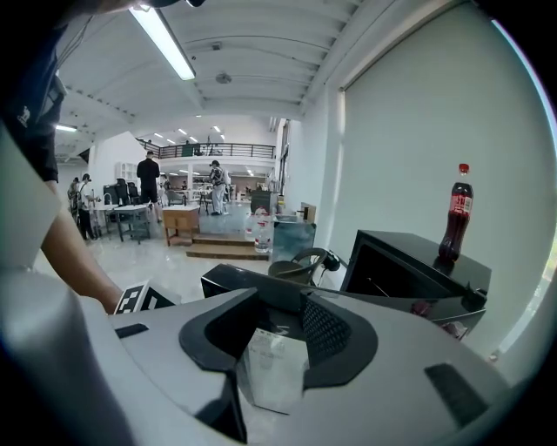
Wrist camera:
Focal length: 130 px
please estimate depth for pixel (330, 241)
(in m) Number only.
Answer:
1.63
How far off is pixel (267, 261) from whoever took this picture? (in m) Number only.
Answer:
2.08
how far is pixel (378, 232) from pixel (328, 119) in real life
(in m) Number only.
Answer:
1.51
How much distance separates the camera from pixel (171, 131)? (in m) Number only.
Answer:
3.98
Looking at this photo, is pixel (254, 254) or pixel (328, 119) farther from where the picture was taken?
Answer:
pixel (254, 254)
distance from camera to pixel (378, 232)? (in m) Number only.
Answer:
0.39
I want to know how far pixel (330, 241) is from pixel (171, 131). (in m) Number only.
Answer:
7.16
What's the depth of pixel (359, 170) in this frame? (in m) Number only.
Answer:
1.09
